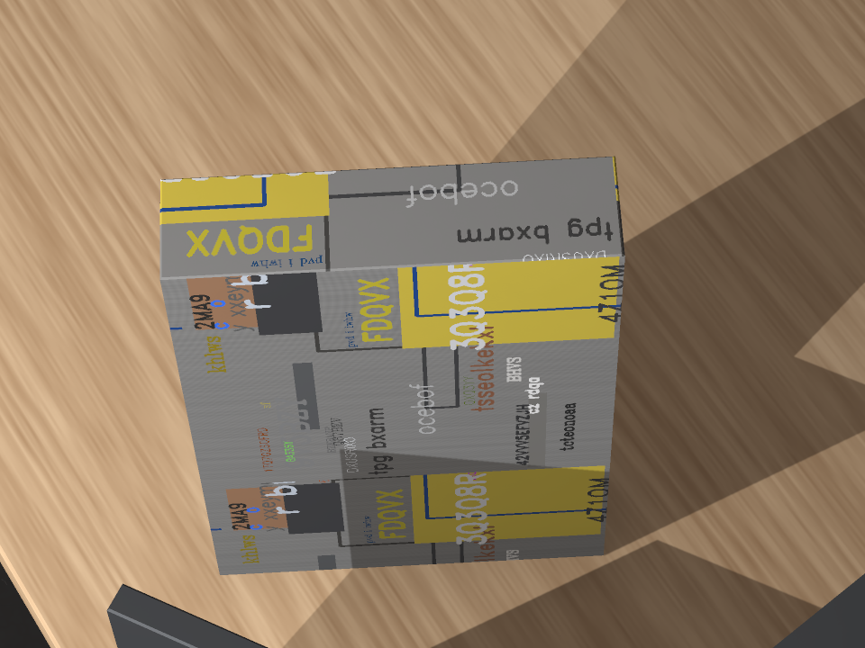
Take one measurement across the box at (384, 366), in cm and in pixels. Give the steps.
Actual size ≈ 19.6 cm
Opposite edges: (180, 377), (617, 355)
Size in pixels = √((617 - 180)² + (377 - 355)²) = 438 px
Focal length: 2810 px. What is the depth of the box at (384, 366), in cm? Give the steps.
Distance from the camera = focal length × actual size / size in pixels = 2810 × 19.6 / 438 = 125.7 cm
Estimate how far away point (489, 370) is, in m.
1.264
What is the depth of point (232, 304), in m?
1.204
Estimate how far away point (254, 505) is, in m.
1.369
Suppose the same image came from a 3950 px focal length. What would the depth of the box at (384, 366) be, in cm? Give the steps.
Distance from the camera = focal length × actual size / size in pixels = 3950 × 19.6 / 438 = 176.8 cm
